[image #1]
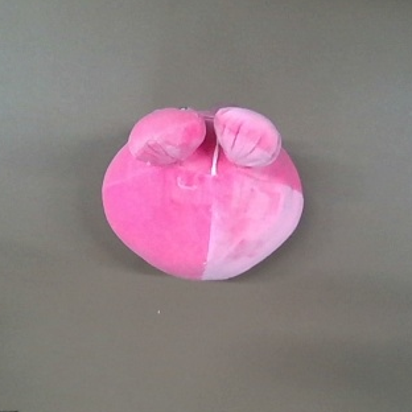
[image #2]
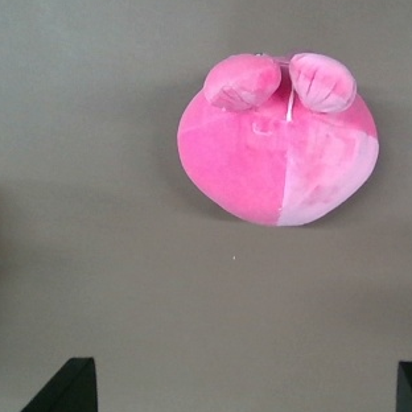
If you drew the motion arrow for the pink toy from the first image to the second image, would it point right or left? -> Right.
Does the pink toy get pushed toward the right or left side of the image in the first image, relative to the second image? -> Left.
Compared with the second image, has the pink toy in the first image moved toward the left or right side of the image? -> Left.
